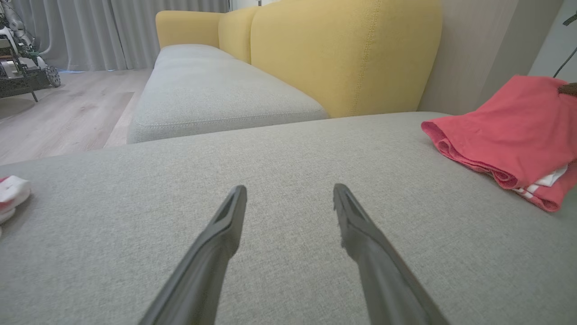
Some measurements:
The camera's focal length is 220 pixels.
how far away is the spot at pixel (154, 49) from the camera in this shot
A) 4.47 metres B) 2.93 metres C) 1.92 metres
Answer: B)
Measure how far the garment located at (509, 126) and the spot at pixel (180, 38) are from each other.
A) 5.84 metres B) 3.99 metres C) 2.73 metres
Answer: C)
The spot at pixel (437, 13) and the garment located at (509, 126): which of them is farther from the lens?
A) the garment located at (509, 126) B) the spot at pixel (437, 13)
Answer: B)
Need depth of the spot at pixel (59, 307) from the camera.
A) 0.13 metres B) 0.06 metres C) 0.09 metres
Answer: A)
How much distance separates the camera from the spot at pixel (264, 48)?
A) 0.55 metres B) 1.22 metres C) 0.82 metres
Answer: B)
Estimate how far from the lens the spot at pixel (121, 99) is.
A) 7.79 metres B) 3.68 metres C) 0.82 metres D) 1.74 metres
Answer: D)
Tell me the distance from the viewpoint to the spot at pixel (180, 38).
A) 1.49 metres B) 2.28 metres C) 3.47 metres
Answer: B)
